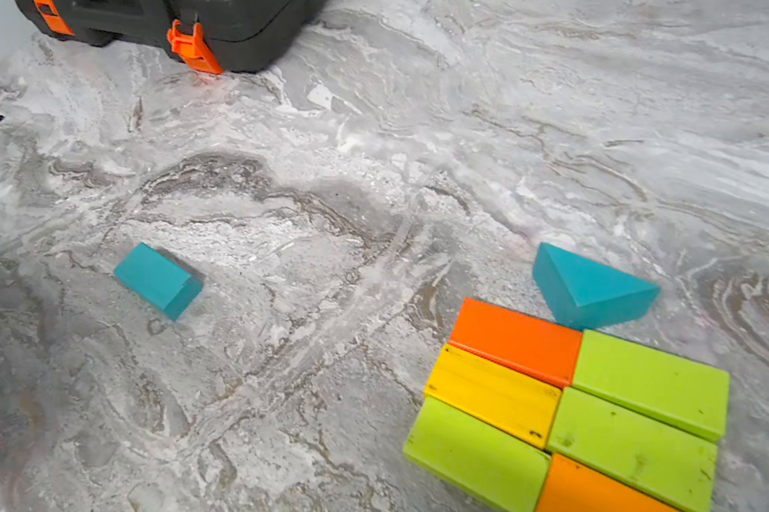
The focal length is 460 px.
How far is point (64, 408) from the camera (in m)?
0.289
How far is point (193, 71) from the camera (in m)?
0.476
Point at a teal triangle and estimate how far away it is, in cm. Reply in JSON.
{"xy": [587, 290], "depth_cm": 23.1}
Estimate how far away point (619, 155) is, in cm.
30.7
